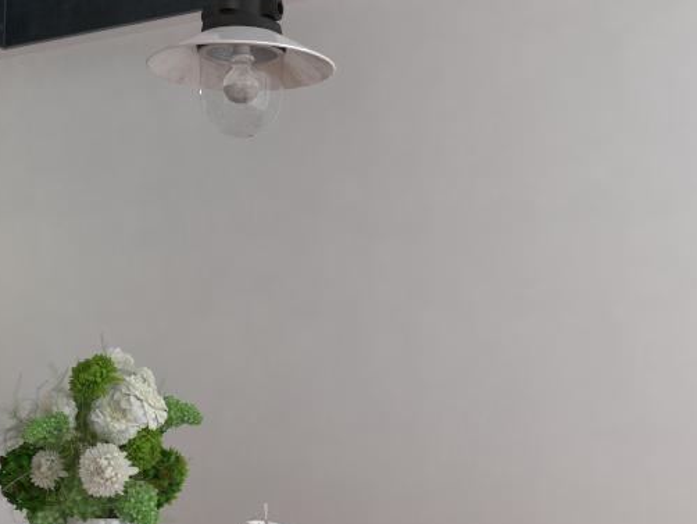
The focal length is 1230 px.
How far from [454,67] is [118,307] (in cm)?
165

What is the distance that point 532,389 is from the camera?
3.85m

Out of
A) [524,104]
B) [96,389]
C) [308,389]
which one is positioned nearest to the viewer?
[96,389]

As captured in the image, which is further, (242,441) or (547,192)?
(242,441)

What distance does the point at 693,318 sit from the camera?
11.8 ft

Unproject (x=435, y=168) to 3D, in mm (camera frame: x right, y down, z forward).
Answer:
(290, -310, 4111)

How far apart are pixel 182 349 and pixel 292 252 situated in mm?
599

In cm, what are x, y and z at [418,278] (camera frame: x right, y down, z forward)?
(23, 6, 411)

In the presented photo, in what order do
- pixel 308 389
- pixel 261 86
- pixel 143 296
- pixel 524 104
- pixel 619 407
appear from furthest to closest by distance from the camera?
pixel 143 296 → pixel 308 389 → pixel 524 104 → pixel 619 407 → pixel 261 86

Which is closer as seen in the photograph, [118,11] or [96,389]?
[96,389]

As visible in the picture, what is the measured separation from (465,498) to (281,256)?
1100mm

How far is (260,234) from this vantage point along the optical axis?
14.7ft

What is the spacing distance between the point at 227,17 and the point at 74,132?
2777 millimetres

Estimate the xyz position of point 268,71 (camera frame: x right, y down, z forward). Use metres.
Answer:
(-0.15, -0.37, 2.39)

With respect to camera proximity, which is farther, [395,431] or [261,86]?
[395,431]

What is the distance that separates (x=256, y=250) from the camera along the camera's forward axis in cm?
448

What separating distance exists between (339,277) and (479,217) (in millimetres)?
566

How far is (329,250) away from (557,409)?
1.00 meters

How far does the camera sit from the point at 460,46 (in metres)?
4.10

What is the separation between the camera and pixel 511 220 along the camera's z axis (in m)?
3.94

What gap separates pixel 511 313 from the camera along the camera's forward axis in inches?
154

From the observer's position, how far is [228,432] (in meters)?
4.47

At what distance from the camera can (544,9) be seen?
3.95 metres
